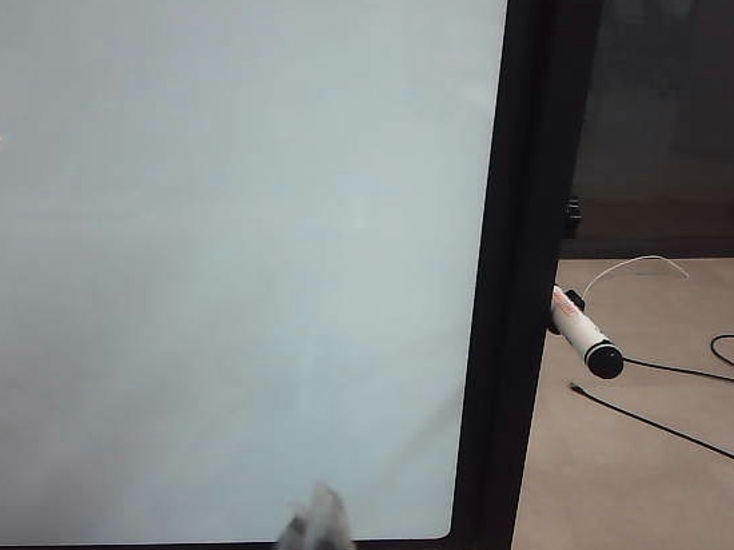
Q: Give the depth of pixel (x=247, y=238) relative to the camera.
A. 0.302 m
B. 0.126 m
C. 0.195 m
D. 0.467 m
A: A
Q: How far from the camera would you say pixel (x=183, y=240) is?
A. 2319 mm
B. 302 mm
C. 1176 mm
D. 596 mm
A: B
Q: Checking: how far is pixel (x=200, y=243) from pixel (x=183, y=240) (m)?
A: 0.009 m.
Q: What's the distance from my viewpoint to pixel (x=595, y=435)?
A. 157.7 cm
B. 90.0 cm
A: A
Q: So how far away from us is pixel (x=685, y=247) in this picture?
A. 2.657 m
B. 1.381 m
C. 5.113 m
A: A
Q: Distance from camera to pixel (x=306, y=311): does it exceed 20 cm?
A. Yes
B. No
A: A
